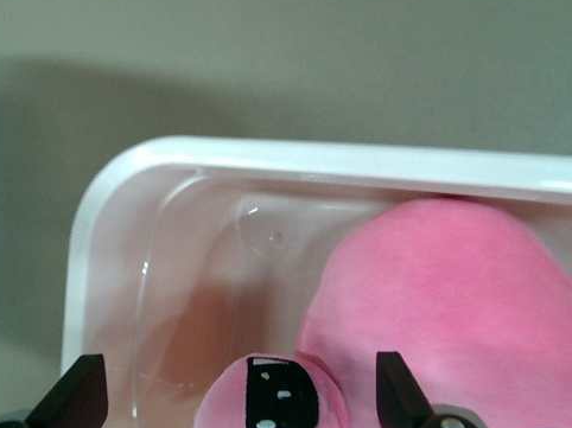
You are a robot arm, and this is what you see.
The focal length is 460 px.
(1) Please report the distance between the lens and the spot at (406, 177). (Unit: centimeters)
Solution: 17.5 centimeters
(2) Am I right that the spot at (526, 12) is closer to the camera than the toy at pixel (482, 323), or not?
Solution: No
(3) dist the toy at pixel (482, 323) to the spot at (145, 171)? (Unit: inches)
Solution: 6.4 inches
